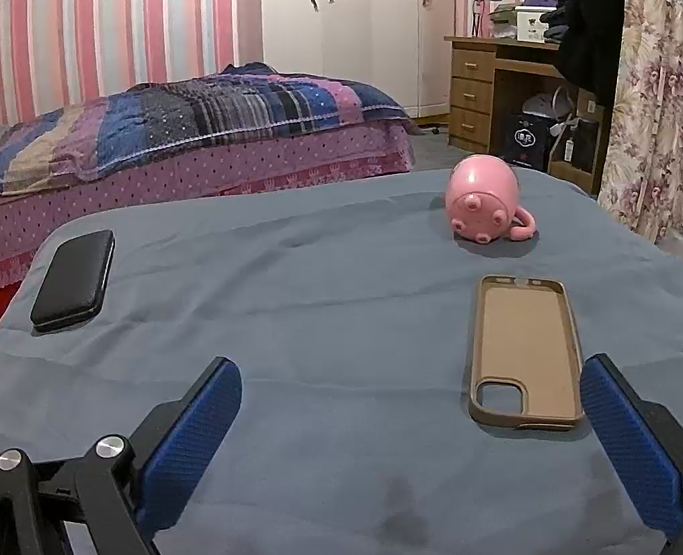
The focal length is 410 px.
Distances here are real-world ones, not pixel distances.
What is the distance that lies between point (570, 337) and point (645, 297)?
11.1 cm

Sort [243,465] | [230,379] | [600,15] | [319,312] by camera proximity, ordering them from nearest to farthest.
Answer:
[230,379] → [243,465] → [319,312] → [600,15]

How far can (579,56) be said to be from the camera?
143.3 centimetres

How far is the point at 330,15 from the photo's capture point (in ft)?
7.74

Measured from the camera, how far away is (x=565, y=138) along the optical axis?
6.249ft

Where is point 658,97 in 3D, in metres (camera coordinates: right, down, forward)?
(0.929, -0.531, 0.884)

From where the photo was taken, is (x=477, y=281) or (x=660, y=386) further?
(x=477, y=281)

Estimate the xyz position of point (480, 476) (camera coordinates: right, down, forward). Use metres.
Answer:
(0.070, 0.108, 0.195)

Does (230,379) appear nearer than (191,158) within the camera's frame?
Yes

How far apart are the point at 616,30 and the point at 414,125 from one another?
3.202 feet

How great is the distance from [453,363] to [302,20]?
2666mm

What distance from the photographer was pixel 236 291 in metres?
0.36

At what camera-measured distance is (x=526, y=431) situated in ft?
0.70

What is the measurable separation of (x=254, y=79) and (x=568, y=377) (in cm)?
181.2

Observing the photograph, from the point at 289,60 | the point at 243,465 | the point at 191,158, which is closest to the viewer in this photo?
the point at 243,465

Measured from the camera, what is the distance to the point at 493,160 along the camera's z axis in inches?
15.71

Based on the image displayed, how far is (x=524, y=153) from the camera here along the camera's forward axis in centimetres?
215.2

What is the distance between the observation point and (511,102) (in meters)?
2.18

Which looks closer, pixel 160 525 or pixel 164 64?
pixel 160 525

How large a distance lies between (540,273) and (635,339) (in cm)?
11.3

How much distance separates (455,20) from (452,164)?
1.50 m

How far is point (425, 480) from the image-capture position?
198 mm

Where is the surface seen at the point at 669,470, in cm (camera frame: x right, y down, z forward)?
(6.0, 3.9, 5.4)
